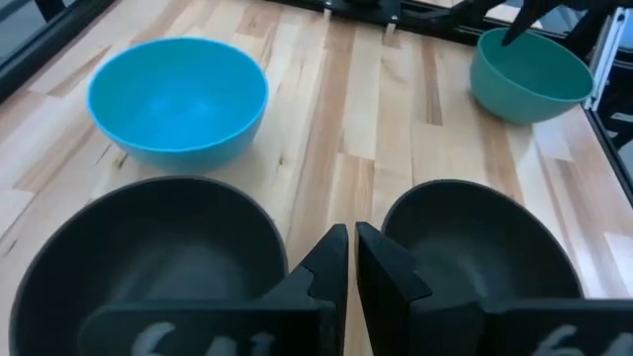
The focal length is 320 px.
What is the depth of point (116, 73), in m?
0.29
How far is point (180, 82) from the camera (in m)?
0.34
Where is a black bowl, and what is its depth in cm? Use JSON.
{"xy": [174, 238], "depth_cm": 25.0}
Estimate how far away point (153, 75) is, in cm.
31.9
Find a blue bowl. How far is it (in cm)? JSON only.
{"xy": [179, 90], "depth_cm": 33.7}
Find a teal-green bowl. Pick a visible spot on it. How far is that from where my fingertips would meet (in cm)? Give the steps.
Where the fingertips would meet: pixel (349, 237), depth ≈ 11.0 cm
Teal-green bowl: pixel (530, 78), depth ≈ 46.7 cm
Forward = object depth − fingertip depth = 46.7 − 11.0 = 35.7 cm
Right of the fingertips ≈ 30.1 cm
Down from the fingertips ≈ -17.1 cm
Total distance = √(forward² + right² + down²) = √(35.7² + 30.1² + (-17.1)²) = 49.7 cm
